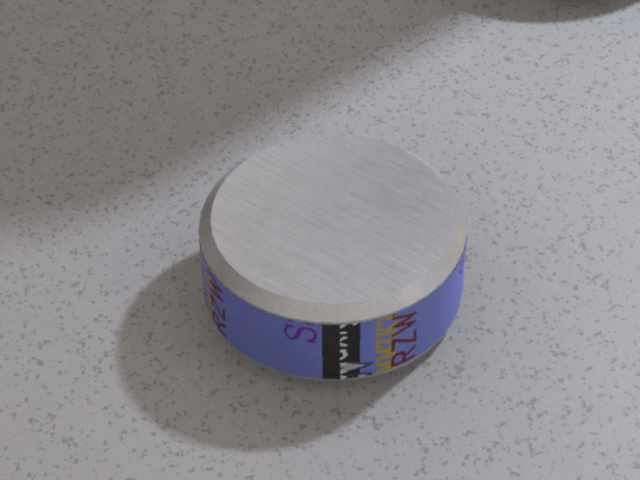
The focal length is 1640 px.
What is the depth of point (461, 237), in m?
0.514
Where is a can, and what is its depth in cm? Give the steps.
Pixel: (333, 257)
Edges: (201, 258), (464, 258)
Size in pixels = 464 - 201 = 263 px
Physical size ≈ 8.2 cm
Depth = focal length * physical size / size in pixels = 1640 * 8.2 / 263 = 51.1 cm
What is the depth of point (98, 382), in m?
0.516
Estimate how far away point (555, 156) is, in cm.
58.9
